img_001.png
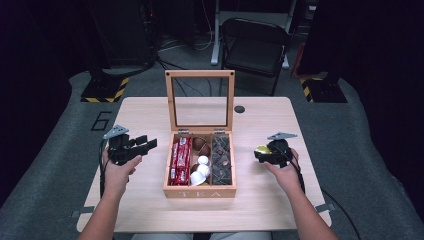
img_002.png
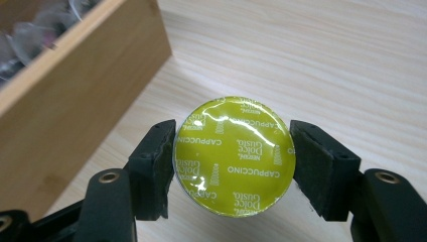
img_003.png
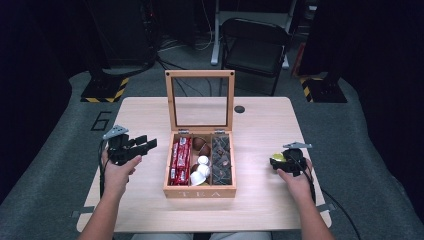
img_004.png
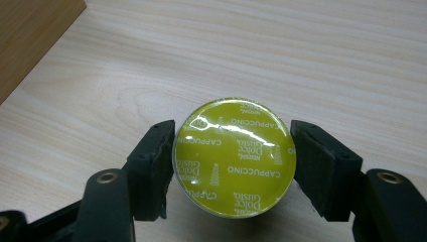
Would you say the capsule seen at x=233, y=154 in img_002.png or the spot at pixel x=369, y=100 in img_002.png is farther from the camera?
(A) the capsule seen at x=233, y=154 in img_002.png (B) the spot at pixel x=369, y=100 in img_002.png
(B) the spot at pixel x=369, y=100 in img_002.png
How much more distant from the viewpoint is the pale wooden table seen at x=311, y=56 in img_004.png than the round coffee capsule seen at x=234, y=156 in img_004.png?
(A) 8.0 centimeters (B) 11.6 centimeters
(A) 8.0 centimeters
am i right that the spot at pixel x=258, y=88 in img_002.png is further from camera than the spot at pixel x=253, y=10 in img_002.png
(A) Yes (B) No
(B) No
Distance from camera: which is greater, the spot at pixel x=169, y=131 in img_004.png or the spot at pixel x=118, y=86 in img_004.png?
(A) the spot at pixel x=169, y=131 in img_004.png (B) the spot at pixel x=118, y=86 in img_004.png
(B) the spot at pixel x=118, y=86 in img_004.png
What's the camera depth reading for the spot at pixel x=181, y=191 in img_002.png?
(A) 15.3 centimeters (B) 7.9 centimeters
(A) 15.3 centimeters
